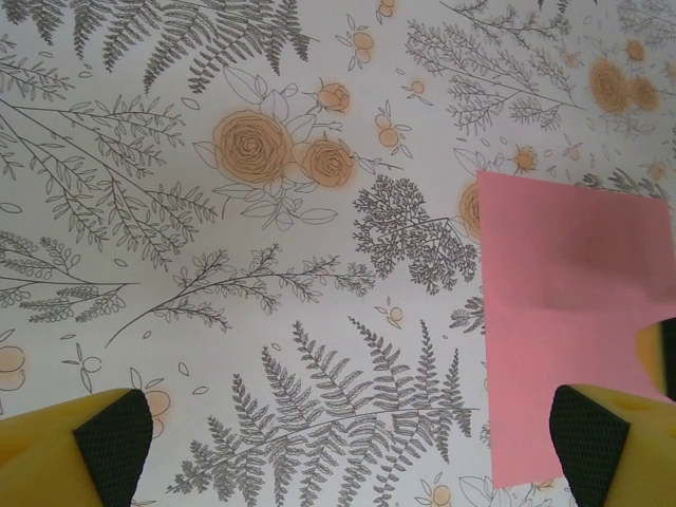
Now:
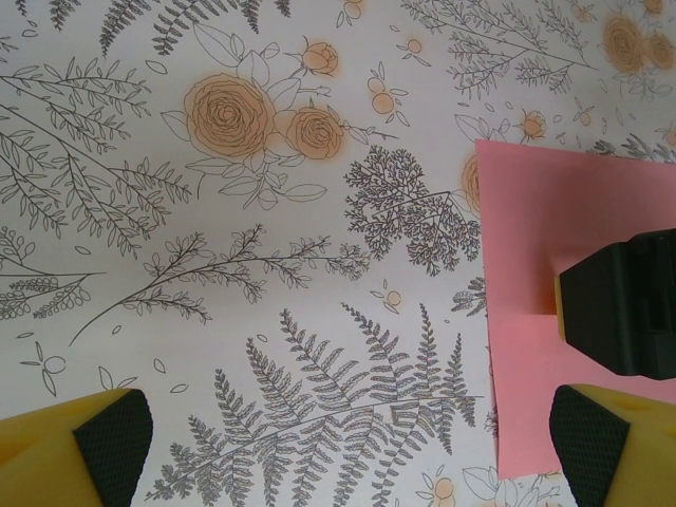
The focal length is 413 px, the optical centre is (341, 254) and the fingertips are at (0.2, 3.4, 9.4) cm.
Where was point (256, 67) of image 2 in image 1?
[277, 104]
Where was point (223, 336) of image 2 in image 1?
[241, 344]
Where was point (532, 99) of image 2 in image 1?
[525, 136]
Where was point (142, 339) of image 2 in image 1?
[169, 344]
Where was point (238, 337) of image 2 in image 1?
[254, 345]
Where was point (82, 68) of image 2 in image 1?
[127, 104]
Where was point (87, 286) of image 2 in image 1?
[123, 295]
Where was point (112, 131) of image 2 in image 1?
[150, 158]
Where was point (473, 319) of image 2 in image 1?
[470, 336]
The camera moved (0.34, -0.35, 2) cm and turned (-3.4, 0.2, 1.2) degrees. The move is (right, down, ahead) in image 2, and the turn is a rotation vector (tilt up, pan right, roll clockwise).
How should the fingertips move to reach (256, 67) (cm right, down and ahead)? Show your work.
In image 1: (277, 104)
Lens distortion: small, but the shift is too small to rely on once the turn is undone
Depth ≈ 19.5 cm
Right of the camera = (x − centre x) × depth ÷ focal length = (256 − 341) × 19.5 ÷ 413 = -4.0 cm
Down from the camera = (y − centre y) × depth ÷ focal length = (67 − 254) × 19.5 ÷ 413 = -8.8 cm
Offset = (right, down, depth) − fingertips = (-4.0, -8.8, 19.5) − (0.2, 3.4, 9.4) = (-4.2, -12.2, 10.1) cm
Would closing now pinch that exact spot? no
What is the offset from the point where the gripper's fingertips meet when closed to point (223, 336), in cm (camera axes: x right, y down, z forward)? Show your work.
In image 1: (241, 344)
Lens distortion: small
Without the rotation = (241, 344) rotated by (3.4, -0.2, -1.2) degrees = (242, 321)
Parallax in x = 242 − 223 = 19 px
Pixels from centre = 242 − 341 = -99 px
Depth = (focal length × move right − pixels from centre × move ahead) ÷ parallax = (413 × 0.34 − (-99) × 2) ÷ 19 = (140.42 − (-198)) ÷ 19 = 338.42 ÷ 19 = 17.8 cm
Right of the camera = (x − centre x) × depth ÷ focal length = (223 − 341) × 17.8 ÷ 413 = -5.1 cm
Down from the camera = (y − centre y) × depth ÷ focal length = (336 − 254) × 17.8 ÷ 413 = 3.5 cm
Offset = (right, down, depth) − fingertips = (-5.1, 3.5, 17.8) − (0.2, 3.4, 9.4) = (-5.3, 0.1, 8.4) cm
Would closing now pinch that exact spot? no
